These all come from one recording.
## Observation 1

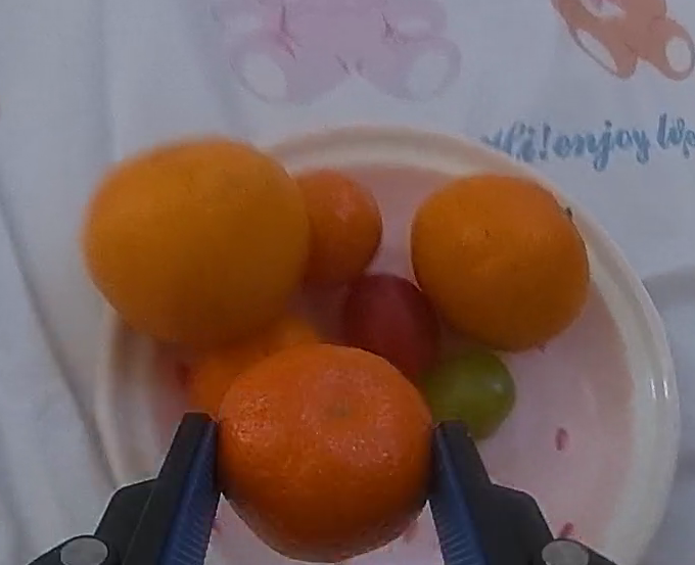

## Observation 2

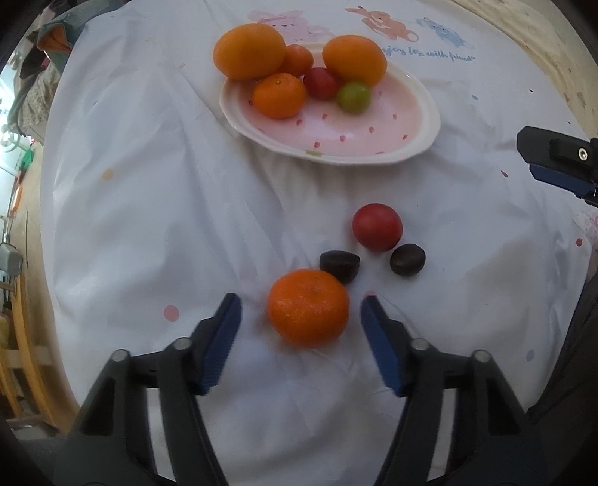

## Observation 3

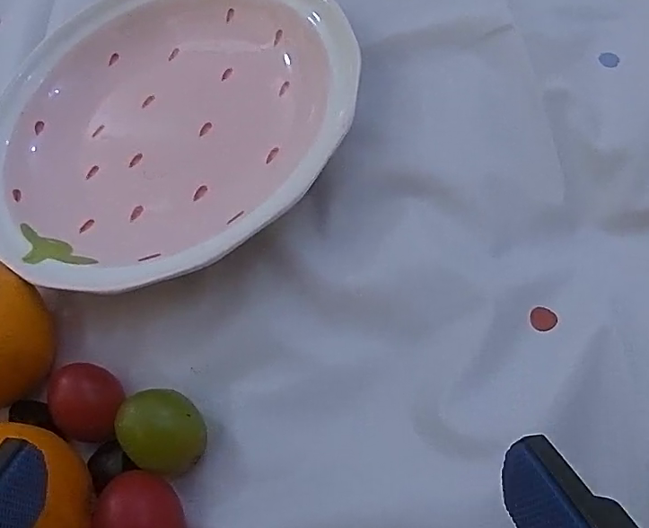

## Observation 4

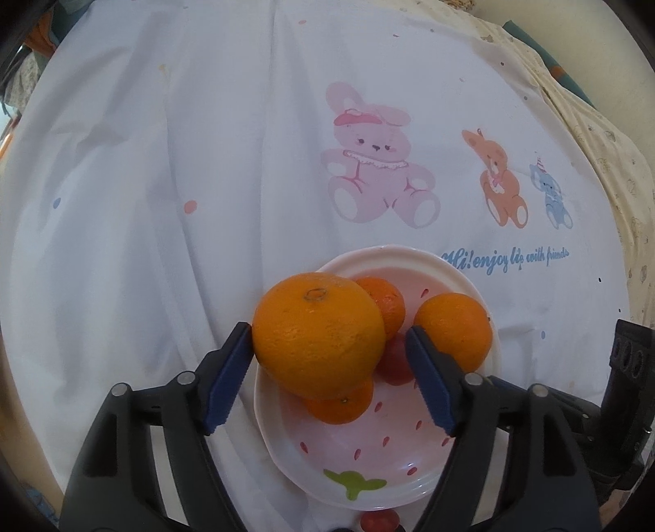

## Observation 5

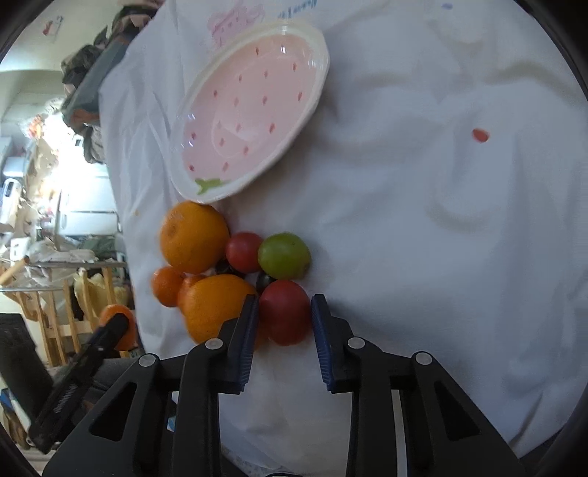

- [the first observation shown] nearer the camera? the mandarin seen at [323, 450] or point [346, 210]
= mandarin seen at [323, 450]
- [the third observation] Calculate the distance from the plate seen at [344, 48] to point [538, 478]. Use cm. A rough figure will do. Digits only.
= 20
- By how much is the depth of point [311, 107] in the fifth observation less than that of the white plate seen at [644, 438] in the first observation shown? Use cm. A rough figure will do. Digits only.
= 9
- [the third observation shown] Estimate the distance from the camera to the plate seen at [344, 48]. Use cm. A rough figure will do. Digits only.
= 23
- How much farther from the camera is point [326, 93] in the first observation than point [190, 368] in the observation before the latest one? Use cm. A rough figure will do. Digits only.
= 13
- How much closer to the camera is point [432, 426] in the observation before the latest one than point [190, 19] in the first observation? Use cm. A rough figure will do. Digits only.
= 9
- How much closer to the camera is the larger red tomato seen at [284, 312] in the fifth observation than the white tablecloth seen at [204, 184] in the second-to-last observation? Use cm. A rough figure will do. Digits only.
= 4
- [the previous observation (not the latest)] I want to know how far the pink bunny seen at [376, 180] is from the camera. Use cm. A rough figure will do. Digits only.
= 21
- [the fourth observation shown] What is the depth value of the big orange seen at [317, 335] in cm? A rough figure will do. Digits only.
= 10
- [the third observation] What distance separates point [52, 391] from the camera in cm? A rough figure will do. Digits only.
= 19
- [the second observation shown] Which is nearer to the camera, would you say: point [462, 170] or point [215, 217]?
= point [215, 217]
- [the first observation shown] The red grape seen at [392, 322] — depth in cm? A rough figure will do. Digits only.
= 20
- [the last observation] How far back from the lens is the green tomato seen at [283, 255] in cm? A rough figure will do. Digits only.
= 13
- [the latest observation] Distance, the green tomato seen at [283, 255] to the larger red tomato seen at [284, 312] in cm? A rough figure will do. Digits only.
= 3
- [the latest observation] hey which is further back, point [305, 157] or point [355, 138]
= point [305, 157]
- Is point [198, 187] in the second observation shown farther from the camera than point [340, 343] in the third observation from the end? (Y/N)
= N.
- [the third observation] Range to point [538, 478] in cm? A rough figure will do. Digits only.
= 9
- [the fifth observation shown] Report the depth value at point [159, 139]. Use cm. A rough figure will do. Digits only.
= 26
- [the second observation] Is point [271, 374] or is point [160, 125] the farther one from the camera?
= point [160, 125]
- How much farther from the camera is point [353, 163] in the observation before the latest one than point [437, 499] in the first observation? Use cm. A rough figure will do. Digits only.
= 10
